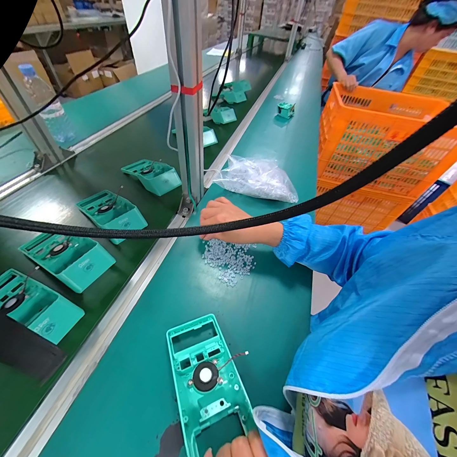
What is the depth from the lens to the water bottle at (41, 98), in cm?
62.3
